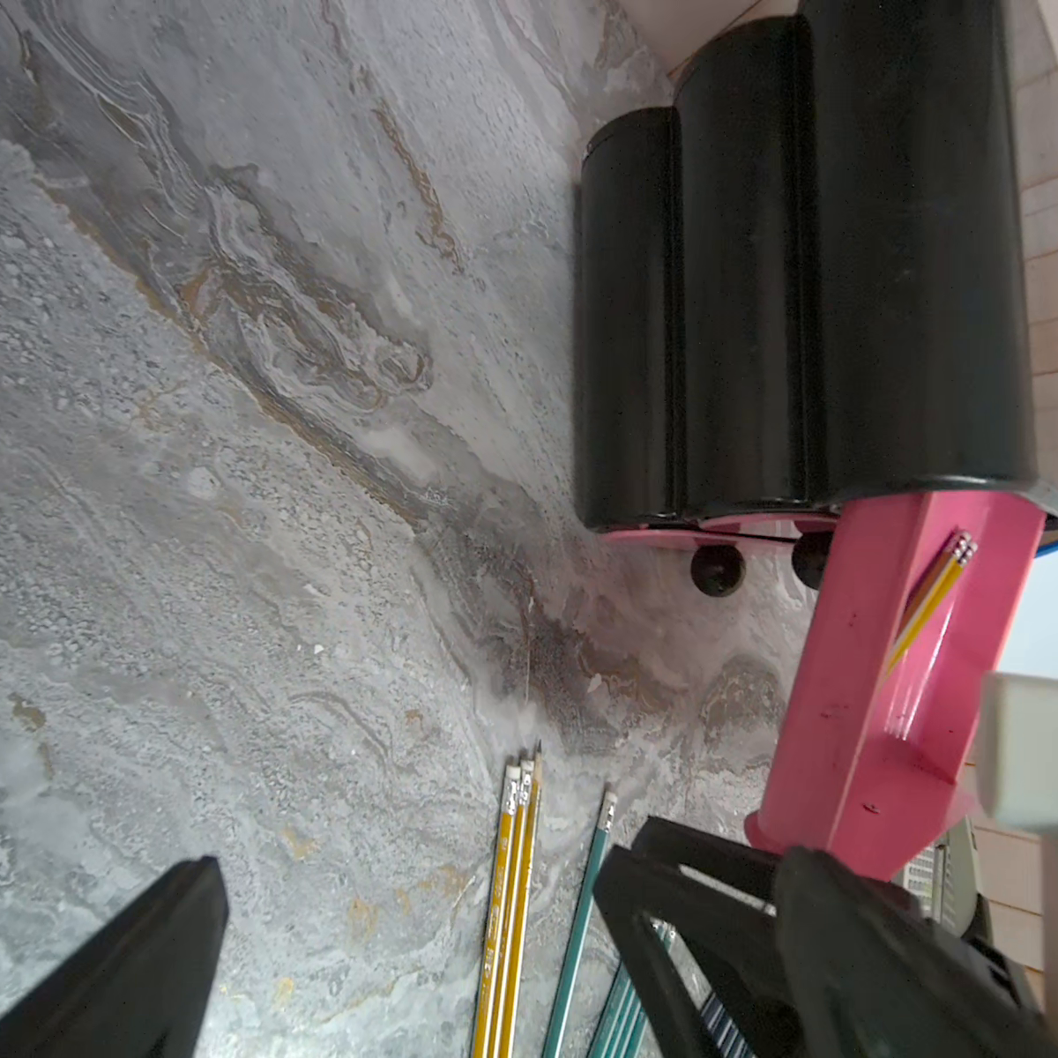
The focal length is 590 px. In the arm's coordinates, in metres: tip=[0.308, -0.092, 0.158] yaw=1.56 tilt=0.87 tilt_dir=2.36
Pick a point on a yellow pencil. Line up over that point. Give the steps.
Yellow pencil: pixel (512, 773)
Spot straight below the gripper: (234, 733)
Gap right in the image ≈ 0.123 m
Gap up in the image ≈ -0.032 m
Image right, in the arm's axes = (cos(yaw), sin(yaw)) = (cos(1.56), sin(1.56)) = (0.011, 1.000)
Image up, in the arm's axes = (-sin(yaw), cos(yaw)) = (-1.000, 0.011)
Move = gap right · image right + gap up · image up = 0.123 · (0.011, 1.000) + (-0.032) · (-1.000, 0.011) = (0.033, 0.123) m
Goal = tip + move = (0.308, -0.092) + (0.033, 0.123) = (0.341, 0.031) m
Distance to move = √(0.033² + 0.123²) = 0.127 m
Lined up before moving (within 0.02 m)? 0.127 ≥ 0.02, so no
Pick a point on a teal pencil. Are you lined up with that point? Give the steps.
Teal pencil: pixel (607, 809)
Spot straight below the gripper: (234, 733)
Gap right in the image ≈ 0.190 m
Gap up in the image ≈ -0.060 m
Image right, in the arm's axes = (cos(yaw), sin(yaw)) = (cos(1.56), sin(1.56)) = (0.011, 1.000)
Image up, in the arm's axes = (-sin(yaw), cos(yaw)) = (-1.000, 0.011)
Move = gap right · image right + gap up · image up = 0.190 · (0.011, 1.000) + (-0.060) · (-1.000, 0.011) = (0.062, 0.189) m
Goal = tip + move = (0.308, -0.092) + (0.062, 0.189) = (0.370, 0.097) m
Distance to move = √(0.062² + 0.189²) = 0.199 m
Lined up (within 0.02 m)? 0.199 ≥ 0.02, so no
